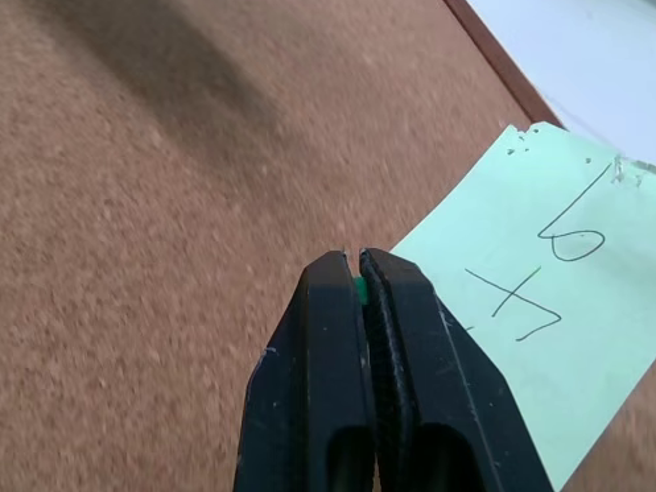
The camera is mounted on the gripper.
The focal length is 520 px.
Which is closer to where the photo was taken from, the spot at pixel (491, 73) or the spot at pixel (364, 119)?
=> the spot at pixel (364, 119)
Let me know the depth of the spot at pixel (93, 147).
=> ~172 millimeters
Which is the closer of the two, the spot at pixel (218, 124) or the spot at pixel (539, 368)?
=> the spot at pixel (539, 368)
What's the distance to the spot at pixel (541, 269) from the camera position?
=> ~162 millimeters
